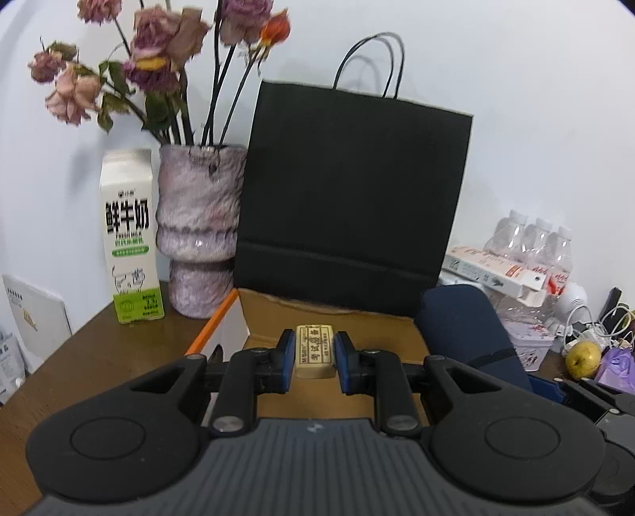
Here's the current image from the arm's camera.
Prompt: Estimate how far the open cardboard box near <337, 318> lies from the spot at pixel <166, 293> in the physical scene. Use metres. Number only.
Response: 0.287

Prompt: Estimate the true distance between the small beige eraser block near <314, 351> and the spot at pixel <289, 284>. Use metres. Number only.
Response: 0.247

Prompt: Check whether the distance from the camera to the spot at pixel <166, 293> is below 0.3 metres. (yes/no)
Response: no

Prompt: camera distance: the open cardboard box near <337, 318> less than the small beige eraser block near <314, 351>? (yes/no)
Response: no

